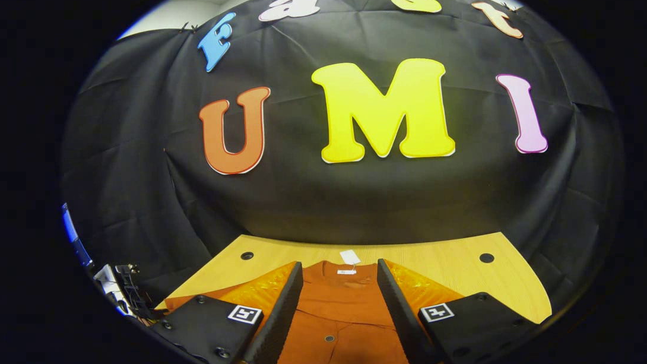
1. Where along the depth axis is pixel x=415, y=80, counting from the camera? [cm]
about 38.5 centimeters
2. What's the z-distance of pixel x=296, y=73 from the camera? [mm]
about 475 millimeters
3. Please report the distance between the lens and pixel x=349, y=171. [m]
about 0.511 meters
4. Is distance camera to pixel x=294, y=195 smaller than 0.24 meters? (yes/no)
no
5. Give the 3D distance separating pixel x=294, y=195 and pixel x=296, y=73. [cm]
about 42.5 centimeters
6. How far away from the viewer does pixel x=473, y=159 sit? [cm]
about 39.7 centimeters
